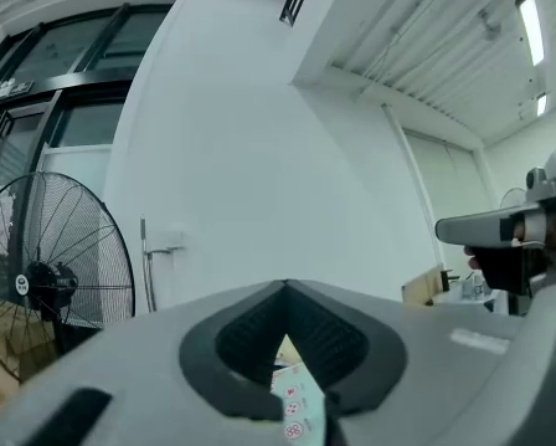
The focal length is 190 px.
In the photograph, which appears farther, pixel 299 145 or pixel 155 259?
pixel 299 145

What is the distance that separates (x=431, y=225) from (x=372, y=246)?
78.7 cm

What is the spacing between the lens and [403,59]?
1.168 meters

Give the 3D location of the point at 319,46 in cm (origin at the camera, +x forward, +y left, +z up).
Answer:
(91.1, -29.1, 117.7)

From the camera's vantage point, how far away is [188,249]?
2.680 feet

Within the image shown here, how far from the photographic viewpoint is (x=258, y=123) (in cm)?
105.4

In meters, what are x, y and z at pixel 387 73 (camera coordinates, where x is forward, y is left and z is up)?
(1.365, -1.140, 1.466)

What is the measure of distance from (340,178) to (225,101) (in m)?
0.911

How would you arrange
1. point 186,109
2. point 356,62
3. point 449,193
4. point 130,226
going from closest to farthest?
point 130,226
point 186,109
point 356,62
point 449,193

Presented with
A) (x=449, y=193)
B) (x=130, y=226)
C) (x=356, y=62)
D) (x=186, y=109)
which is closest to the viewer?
(x=130, y=226)

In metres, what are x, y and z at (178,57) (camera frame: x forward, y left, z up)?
(0.948, 0.751, 1.186)

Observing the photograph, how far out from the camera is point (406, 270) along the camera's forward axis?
1225 mm

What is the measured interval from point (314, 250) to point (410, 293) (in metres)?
0.831

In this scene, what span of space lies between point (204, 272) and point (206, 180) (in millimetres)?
447

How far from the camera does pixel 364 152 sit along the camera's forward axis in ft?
4.293

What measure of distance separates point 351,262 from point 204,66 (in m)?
1.669

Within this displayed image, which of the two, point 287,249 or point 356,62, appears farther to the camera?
point 356,62

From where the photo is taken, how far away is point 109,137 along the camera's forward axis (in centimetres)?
103.8

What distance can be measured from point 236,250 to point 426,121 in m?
2.769

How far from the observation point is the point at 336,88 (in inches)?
53.68

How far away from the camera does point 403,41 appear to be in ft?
3.215

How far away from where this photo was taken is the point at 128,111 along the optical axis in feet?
2.610

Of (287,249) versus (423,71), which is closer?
(287,249)
